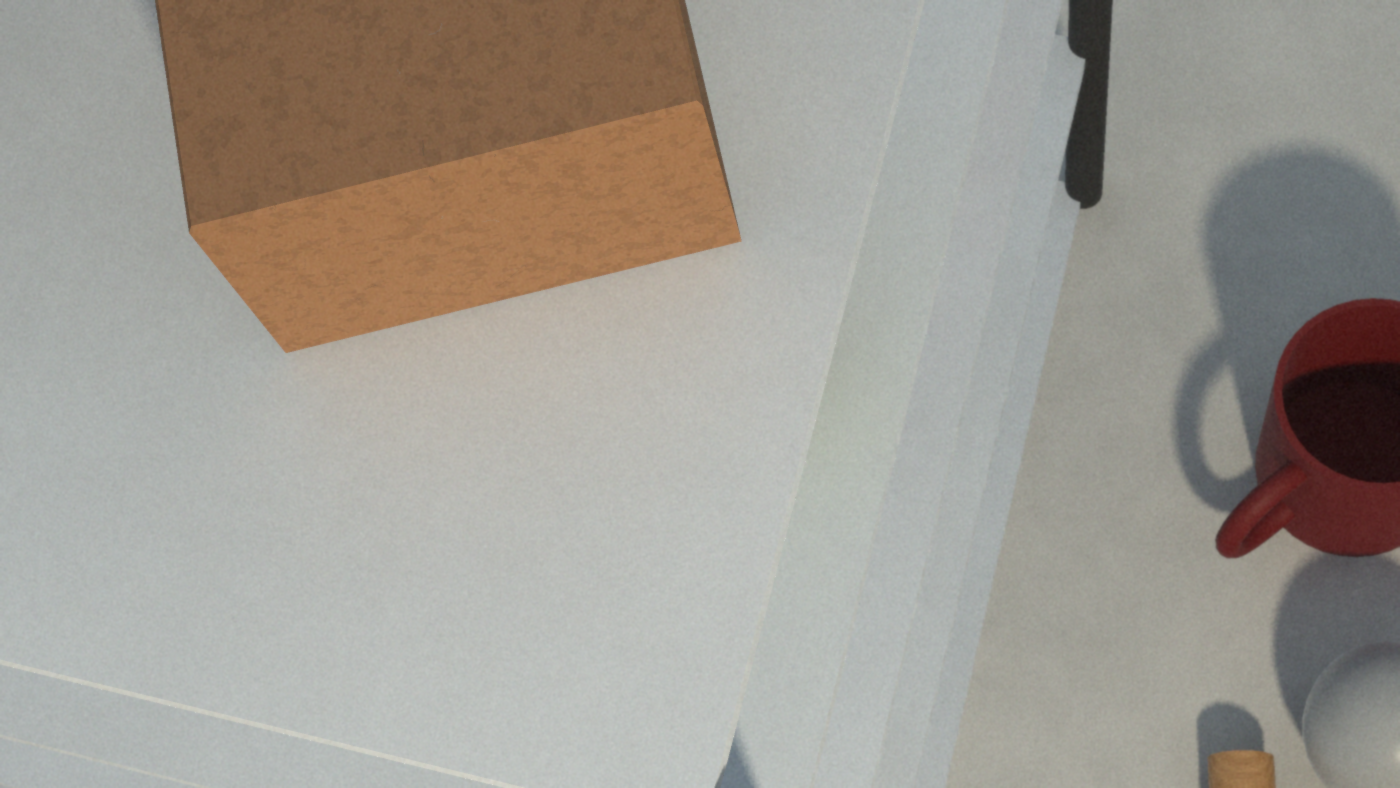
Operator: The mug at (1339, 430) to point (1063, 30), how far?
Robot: The real-world distance between the mug at (1339, 430) and point (1063, 30) is approximately 21.4 cm.
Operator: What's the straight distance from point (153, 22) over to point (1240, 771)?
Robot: From point (153, 22) to point (1240, 771) it is 56.8 cm.
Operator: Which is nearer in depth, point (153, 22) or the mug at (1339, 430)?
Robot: For point (153, 22) versus the mug at (1339, 430), closer to the camera is point (153, 22).
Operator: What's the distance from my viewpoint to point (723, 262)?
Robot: The distance between the camera and point (723, 262) comes out to 49.2 cm.
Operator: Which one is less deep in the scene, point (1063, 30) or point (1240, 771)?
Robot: In the comparison between point (1063, 30) and point (1240, 771), the closer to the camera is point (1240, 771).
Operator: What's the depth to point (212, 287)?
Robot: Point (212, 287) sits 50.4 cm from the camera.
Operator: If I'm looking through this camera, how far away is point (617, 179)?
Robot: The distance from the camera to point (617, 179) is 45.5 cm.
